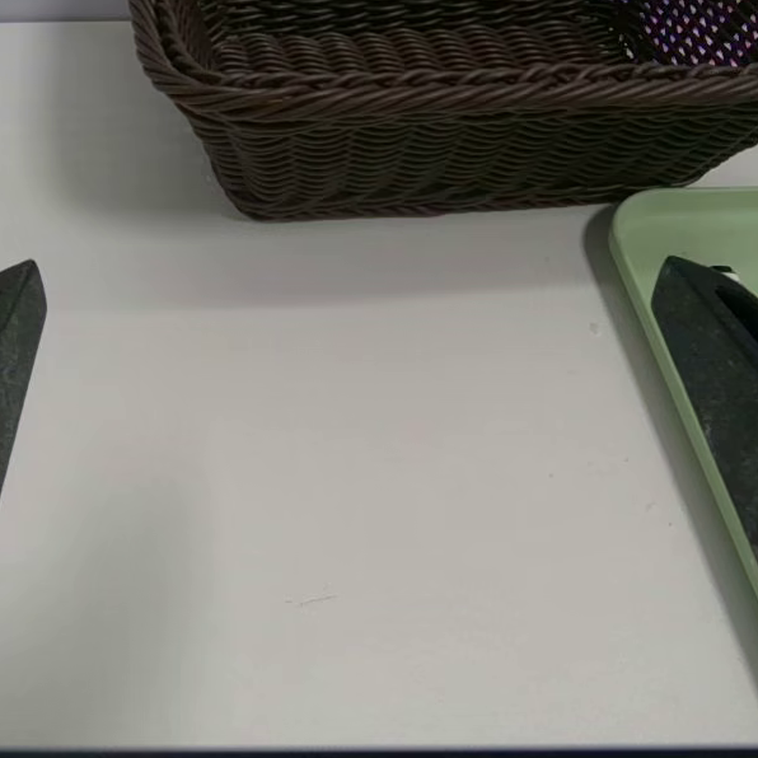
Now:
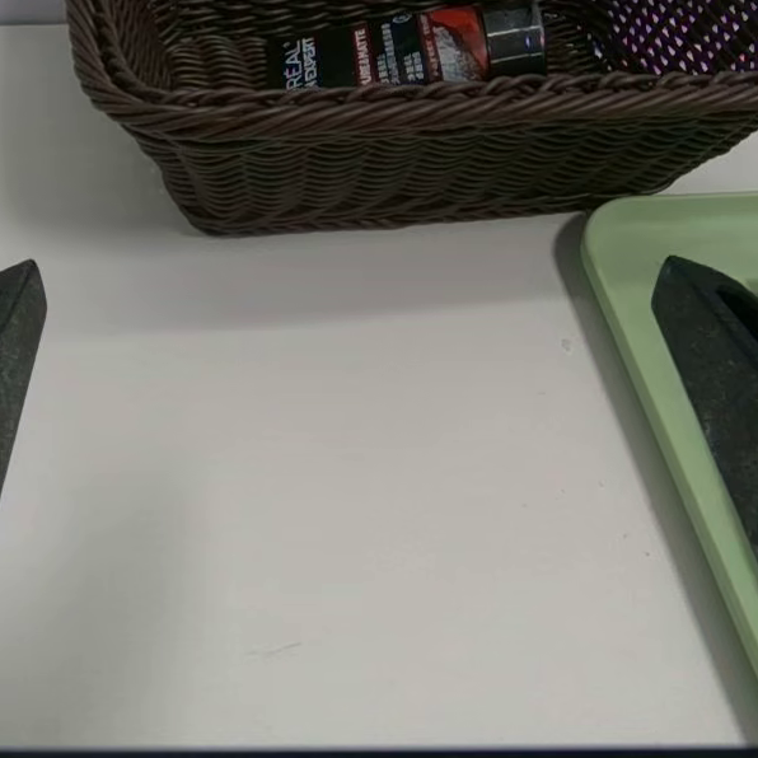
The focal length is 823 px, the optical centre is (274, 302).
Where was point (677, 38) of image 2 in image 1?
[707, 37]
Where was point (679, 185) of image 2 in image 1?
[709, 177]
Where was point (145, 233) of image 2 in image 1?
[192, 217]
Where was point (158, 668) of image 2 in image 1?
[205, 615]
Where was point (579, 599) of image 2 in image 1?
[607, 564]
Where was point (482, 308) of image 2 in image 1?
[515, 292]
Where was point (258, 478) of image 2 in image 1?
[300, 444]
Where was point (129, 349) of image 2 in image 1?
[177, 322]
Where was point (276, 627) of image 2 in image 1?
[317, 581]
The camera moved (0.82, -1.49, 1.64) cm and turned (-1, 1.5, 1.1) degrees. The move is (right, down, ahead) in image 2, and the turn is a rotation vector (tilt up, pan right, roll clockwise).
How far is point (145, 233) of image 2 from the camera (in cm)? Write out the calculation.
In image 1: (192, 217)
Lens distortion: small
With the camera's turn undone = (192, 217) rotated by (1, -1.5, -1.1) degrees = (168, 204)
Parallax in y = 204 - 233 = -29 px
Pixels from centre = 204 - 302 = -98 px
Depth = (focal length × move down - pixels from centre × move ahead) / parallax = (823 × (-1.49) - (-98) × 1.64) / (-29) = (-1226.27 - (-160.72)) / (-29) = -1065.55 / (-29) = 36.7 cm
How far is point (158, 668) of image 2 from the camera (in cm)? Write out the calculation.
In image 1: (205, 615)
Lens distortion: small
With the camera's turn undone = (205, 615) rotated by (1, -1.5, -1.1) degrees = (190, 601)
Parallax in y = 601 - 668 = -67 px
Pixels from centre = 601 - 302 = 299 px
Depth = (focal length × move down - pixels from centre × move ahead) / parallax = (823 × (-1.49) - 299 × 1.64) / (-67) = (-1226.27 - 490.36) / (-67) = -1716.63 / (-67) = 25.6 cm
